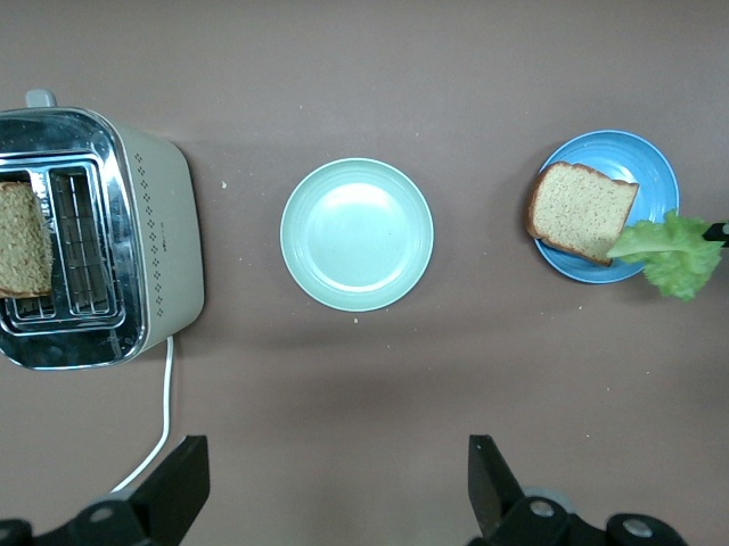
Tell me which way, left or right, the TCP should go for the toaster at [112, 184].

left

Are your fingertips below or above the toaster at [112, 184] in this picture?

below

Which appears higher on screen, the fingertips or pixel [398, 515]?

the fingertips

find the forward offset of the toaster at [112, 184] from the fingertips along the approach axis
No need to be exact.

about 25 cm

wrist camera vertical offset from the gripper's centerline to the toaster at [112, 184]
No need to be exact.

up 13 cm

